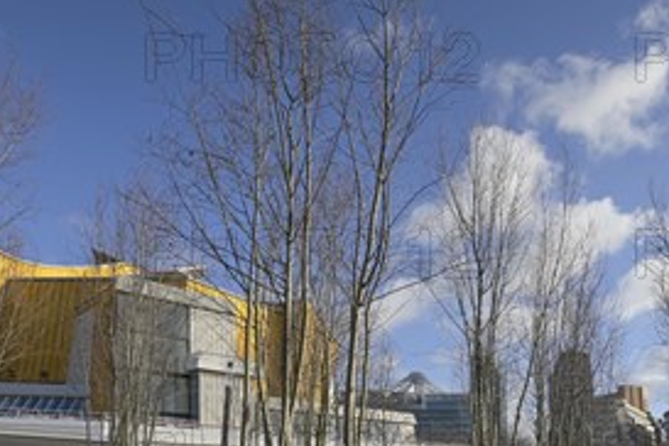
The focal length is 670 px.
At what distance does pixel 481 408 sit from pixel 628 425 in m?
60.3

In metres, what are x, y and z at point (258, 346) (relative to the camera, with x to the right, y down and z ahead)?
(-0.55, 0.94, 4.92)

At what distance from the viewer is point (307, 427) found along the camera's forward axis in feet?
19.4

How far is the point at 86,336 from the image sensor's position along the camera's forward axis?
39.0 m

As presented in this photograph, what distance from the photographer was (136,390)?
11.9 meters

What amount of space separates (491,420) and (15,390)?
127ft

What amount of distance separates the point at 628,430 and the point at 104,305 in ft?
200

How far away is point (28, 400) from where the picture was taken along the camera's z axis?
40003mm

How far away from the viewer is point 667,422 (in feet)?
232

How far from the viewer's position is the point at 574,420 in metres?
17.6

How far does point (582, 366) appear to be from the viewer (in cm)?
1551

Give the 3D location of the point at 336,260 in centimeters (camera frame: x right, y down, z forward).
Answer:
(5, 46, 738)

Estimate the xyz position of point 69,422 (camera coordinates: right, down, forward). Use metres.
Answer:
(-11.99, 9.27, 30.50)

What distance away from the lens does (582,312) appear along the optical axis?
1394 centimetres

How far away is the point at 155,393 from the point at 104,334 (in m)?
2.05

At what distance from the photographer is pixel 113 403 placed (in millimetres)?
11925
